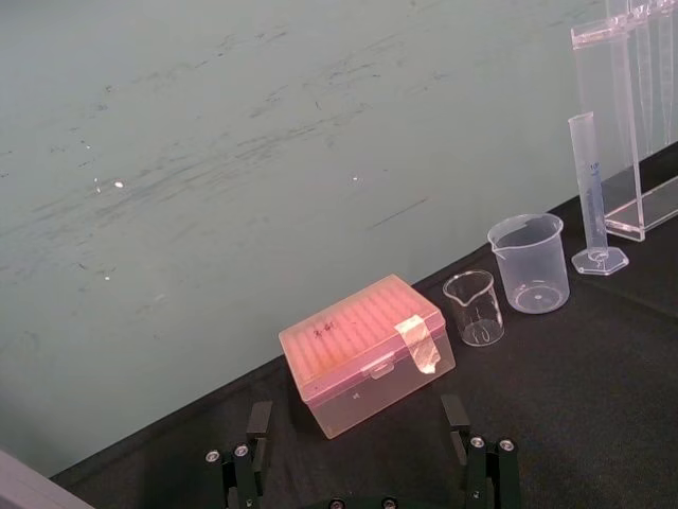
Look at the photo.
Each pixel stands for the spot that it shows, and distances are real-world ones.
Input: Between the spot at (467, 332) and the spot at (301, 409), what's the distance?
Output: Estimated: 6.5 inches.
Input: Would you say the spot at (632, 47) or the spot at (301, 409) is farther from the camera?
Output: The farther one is the spot at (301, 409).
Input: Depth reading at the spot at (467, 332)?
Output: About 13.5 inches from the camera.
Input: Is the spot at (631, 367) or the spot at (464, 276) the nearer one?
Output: Should be the spot at (631, 367).
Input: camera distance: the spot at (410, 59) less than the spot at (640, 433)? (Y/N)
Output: N
